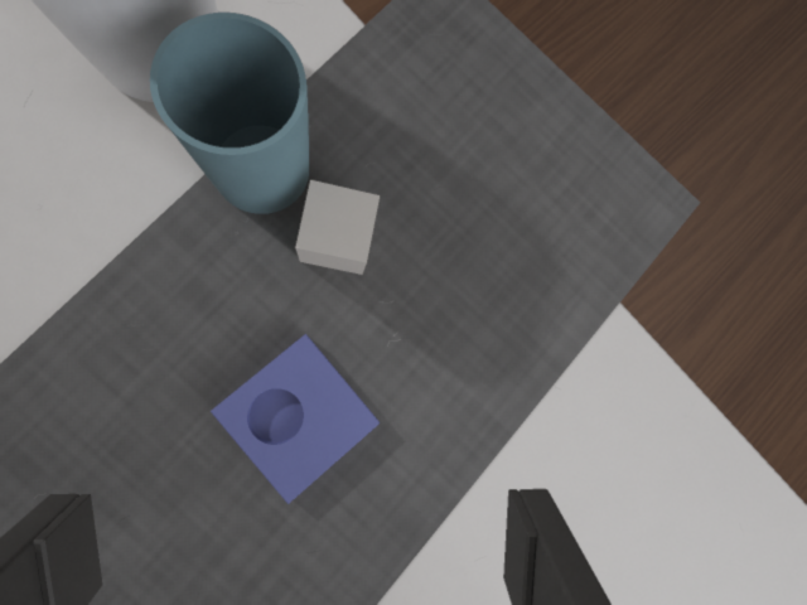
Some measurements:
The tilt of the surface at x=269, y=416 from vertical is 90°.
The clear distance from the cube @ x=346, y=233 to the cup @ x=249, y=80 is 0.7 cm.
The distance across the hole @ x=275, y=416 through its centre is 2.9 cm.
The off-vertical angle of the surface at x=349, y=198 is 90°.
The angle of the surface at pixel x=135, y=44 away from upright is 3°.
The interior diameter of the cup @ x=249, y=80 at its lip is 5.4 cm.
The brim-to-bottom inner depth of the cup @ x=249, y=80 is 8.7 cm.
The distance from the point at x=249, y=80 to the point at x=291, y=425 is 17.7 cm.
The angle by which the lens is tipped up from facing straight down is 10°.
